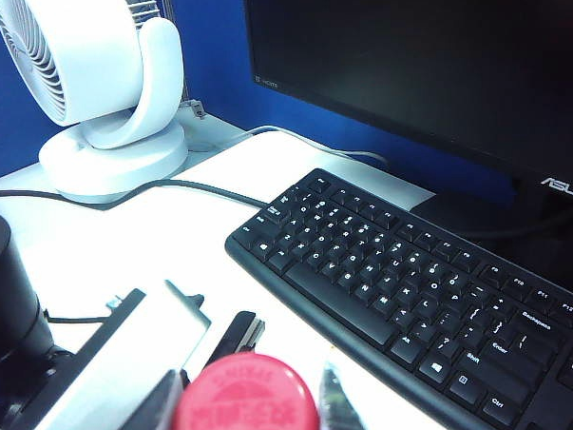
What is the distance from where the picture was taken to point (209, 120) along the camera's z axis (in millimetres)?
815

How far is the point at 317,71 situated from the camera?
1.292ft

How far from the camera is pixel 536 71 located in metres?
0.266

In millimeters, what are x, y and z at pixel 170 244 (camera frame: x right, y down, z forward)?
(-124, 31, 463)

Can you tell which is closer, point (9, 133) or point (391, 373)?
point (391, 373)

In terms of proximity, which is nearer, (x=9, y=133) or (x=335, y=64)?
(x=335, y=64)

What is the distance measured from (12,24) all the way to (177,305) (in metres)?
0.550

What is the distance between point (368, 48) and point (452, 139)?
98mm

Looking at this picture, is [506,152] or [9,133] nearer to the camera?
[506,152]

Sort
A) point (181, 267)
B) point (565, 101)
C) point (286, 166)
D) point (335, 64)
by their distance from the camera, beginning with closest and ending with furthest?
point (565, 101), point (335, 64), point (181, 267), point (286, 166)

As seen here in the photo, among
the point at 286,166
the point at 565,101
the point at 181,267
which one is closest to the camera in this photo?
the point at 565,101

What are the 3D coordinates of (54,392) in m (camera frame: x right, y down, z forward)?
(-0.062, 0.048, 0.118)

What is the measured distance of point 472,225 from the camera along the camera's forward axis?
0.449m

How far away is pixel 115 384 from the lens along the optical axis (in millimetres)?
124

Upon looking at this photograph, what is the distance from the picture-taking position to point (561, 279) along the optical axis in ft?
1.206

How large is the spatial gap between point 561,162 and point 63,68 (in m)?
0.486

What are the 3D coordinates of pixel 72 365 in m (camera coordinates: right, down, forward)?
(-0.060, 0.042, 0.123)

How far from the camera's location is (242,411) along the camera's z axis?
90 millimetres

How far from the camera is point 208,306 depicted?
0.397 metres

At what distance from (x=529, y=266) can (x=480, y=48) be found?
0.201 metres

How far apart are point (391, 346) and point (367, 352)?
2.0 centimetres

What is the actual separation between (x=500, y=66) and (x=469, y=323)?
192 mm

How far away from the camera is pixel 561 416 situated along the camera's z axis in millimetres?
288
